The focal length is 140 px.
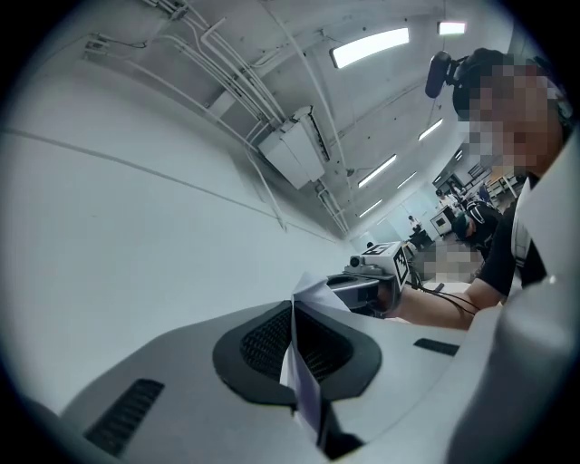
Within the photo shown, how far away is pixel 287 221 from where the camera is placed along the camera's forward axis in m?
1.25

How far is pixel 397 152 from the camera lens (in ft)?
11.09

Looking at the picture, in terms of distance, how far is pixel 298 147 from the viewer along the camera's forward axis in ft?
4.59

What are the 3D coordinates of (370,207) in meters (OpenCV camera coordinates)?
(3.691, -1.188, 5.685)

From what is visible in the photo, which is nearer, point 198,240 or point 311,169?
point 198,240

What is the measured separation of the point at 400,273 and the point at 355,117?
2.96 meters

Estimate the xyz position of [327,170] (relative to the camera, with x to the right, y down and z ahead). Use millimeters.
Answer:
(912, -1495, 3054)

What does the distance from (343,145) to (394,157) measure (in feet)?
4.01

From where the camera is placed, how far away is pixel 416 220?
479.4 centimetres

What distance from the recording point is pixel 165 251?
0.28m

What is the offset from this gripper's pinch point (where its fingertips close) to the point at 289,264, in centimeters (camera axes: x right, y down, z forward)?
(-0.8, 12.8, 67.0)

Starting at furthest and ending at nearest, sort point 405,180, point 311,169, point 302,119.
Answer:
point 405,180
point 311,169
point 302,119

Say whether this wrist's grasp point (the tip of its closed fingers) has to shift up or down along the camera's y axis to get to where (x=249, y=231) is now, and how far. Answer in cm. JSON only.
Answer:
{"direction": "up", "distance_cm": 6.0}

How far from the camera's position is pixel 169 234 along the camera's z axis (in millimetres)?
314

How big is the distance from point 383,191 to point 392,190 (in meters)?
0.69

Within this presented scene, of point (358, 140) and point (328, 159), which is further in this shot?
point (358, 140)

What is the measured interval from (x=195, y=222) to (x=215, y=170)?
18.72 inches

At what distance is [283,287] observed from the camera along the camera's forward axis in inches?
23.32

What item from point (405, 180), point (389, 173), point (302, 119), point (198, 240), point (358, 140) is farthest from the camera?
point (405, 180)

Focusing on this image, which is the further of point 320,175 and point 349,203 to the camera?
point 349,203

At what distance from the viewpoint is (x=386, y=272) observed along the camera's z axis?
0.604ft

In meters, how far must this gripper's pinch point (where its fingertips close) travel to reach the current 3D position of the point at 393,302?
0.16

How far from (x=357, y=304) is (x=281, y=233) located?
0.83 m

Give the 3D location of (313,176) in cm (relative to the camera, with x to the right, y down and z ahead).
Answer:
(35.3, -85.3, 195.0)

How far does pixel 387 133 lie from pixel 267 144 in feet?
11.10

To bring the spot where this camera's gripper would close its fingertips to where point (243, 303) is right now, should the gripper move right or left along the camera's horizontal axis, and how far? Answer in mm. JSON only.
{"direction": "left", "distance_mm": 150}

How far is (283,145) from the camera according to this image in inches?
51.10
